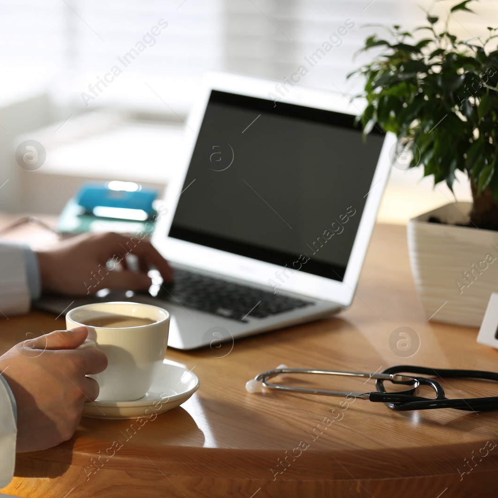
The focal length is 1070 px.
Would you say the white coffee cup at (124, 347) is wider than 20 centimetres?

No.

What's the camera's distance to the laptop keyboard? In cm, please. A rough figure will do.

About 124 centimetres.

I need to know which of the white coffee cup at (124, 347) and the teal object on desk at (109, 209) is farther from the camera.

The teal object on desk.

